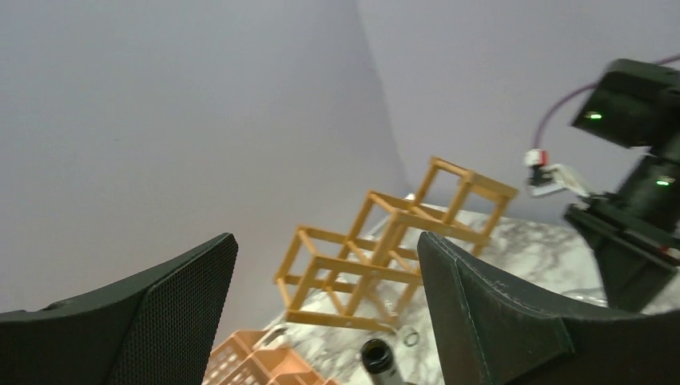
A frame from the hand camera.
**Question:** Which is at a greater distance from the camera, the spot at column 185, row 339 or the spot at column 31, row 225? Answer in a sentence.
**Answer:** From the camera's viewpoint, the farther of the spot at column 185, row 339 and the spot at column 31, row 225 is the spot at column 31, row 225.

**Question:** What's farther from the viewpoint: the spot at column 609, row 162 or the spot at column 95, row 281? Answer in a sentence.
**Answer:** As for the spot at column 609, row 162 and the spot at column 95, row 281, the farther away is the spot at column 609, row 162.

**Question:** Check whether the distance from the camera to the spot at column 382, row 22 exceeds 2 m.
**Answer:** Nope.

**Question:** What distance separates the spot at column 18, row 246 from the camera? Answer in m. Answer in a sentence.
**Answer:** Measured from the camera, the spot at column 18, row 246 is 0.488 m away.

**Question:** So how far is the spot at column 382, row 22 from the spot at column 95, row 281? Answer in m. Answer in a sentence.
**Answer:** Taking depth into account, the spot at column 382, row 22 and the spot at column 95, row 281 are 0.795 m apart.

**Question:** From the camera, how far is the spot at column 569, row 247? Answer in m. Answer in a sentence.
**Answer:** The distance from the camera to the spot at column 569, row 247 is 0.695 m.

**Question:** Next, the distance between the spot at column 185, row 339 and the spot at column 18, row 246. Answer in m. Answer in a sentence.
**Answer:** From the spot at column 185, row 339 to the spot at column 18, row 246 it is 0.567 m.

